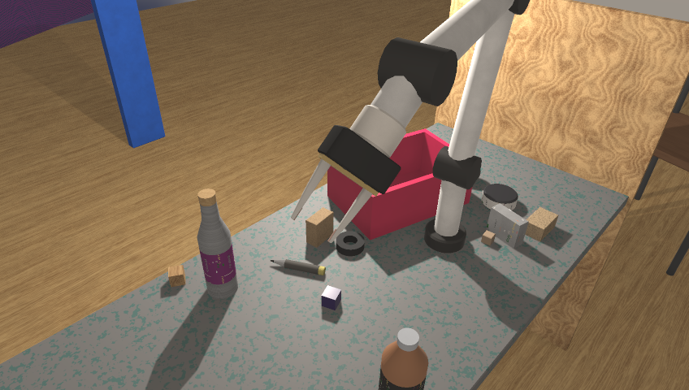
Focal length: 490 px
| the cube at (331, 297) vs point (492, 232) closest | The cube at (331, 297). |
| straight-line distance the can at (499, 196) to the box at (507, 225) | 13 cm. |
| depth at the box at (507, 225) | 109 cm. |
| viewer distance to the can at (499, 196) | 120 cm. |
| depth to point (396, 166) | 60 cm. |
